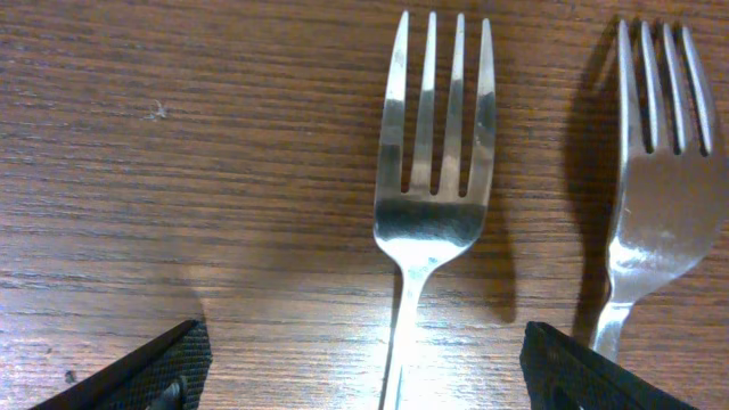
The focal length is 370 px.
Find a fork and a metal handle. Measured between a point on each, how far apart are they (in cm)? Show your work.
Fork: at (428, 226), depth ≈ 8.3 cm
Metal handle: at (616, 311), depth ≈ 9.7 cm
Gap in the image plane ≈ 5.7 cm
Depth gap = 9.7 − 8.3 = 1.4 cm
Distance = √(gap in the image plane² + depth gap²) = √(5.7² + 1.4²) = 5.9 cm
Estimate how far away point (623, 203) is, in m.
0.081
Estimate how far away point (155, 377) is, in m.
0.072
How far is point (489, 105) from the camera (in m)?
0.091
